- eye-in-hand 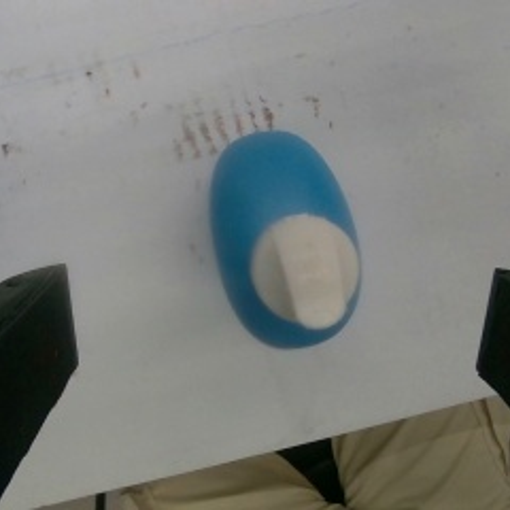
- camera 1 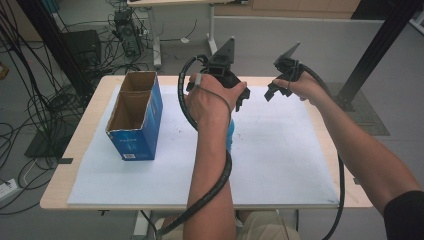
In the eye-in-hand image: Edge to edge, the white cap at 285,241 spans 32 millimetres.
